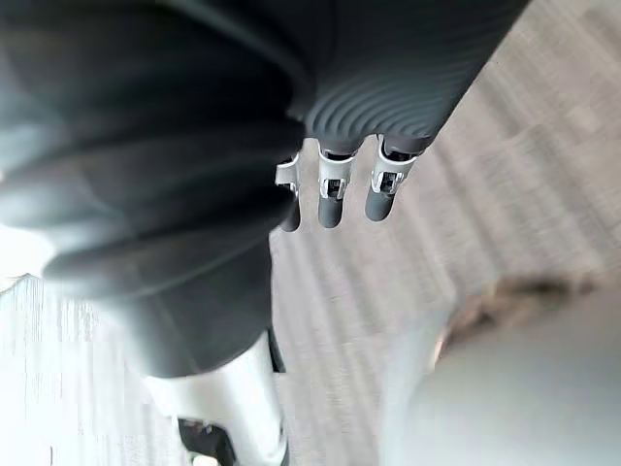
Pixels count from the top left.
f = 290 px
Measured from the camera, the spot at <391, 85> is 7 centimetres away.
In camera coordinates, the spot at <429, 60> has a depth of 6 centimetres.
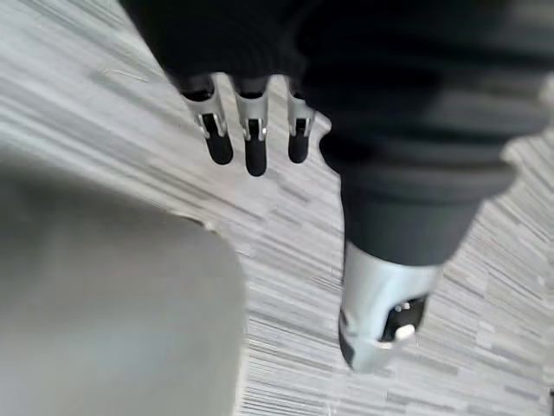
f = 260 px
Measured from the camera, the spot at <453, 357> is 84 centimetres away.
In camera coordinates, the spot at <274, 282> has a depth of 58 centimetres.
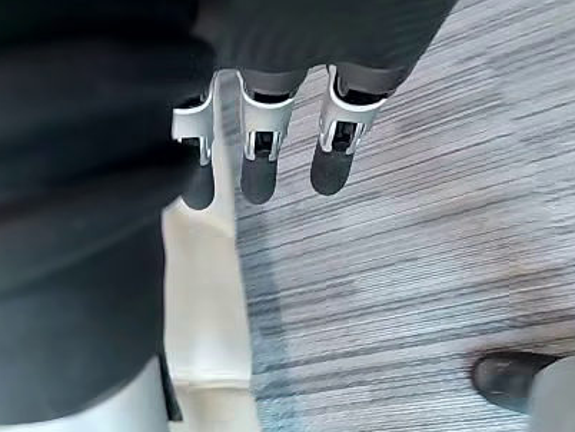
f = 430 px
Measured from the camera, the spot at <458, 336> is 55 centimetres away.
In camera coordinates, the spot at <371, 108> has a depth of 14 centimetres.
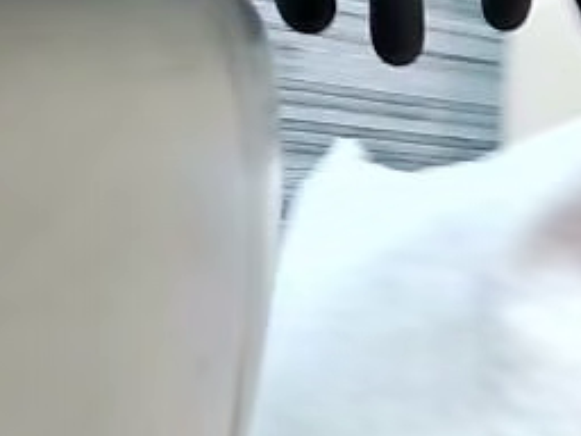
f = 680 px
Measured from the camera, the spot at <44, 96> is 12 centimetres away.
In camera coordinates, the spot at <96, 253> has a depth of 13 centimetres.
